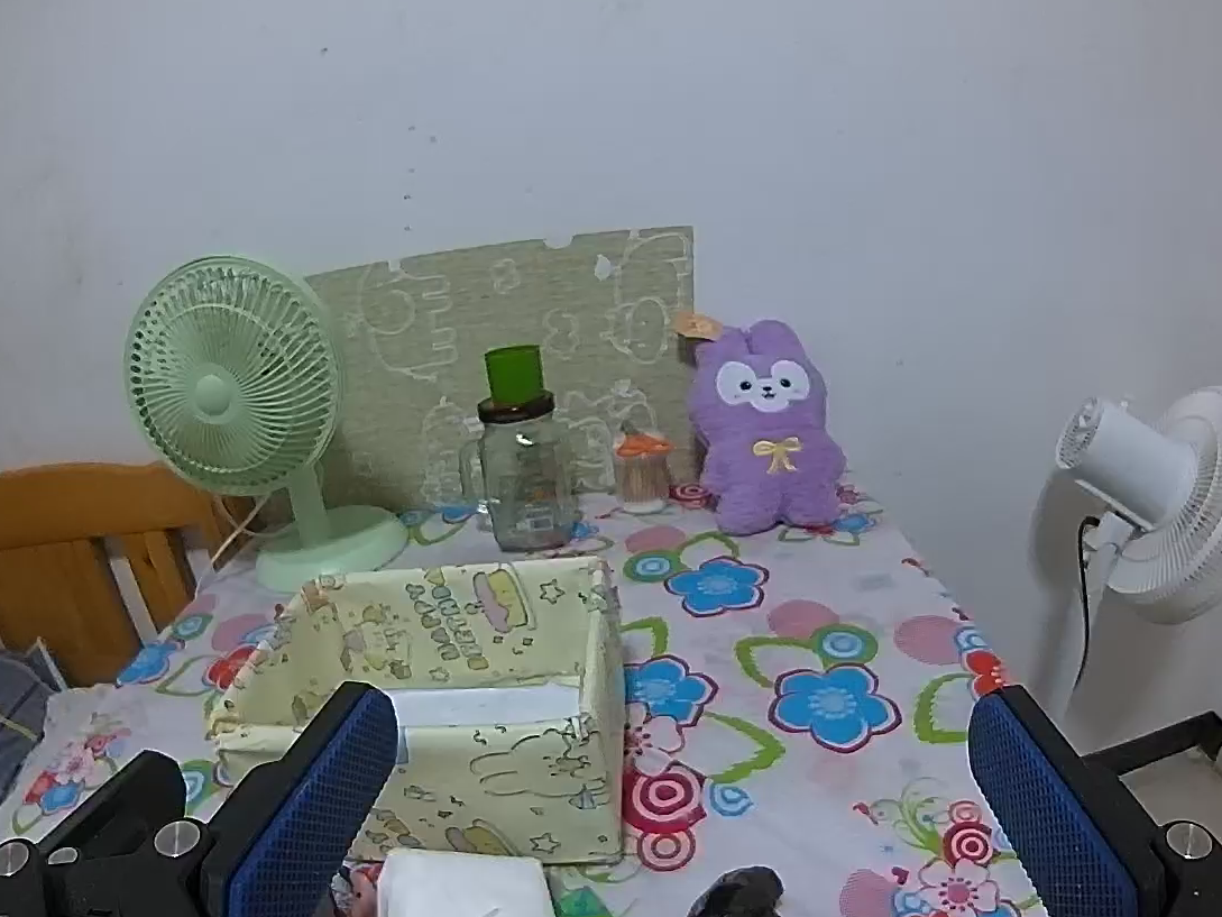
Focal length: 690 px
<question>Would swinging the camera right bring the white floor fan closer to the middle of the image?</question>
<answer>yes</answer>
<question>Sweeping the purple plush rabbit away from the white floor fan means moving it which way in the image, left or right?</question>
<answer>left</answer>
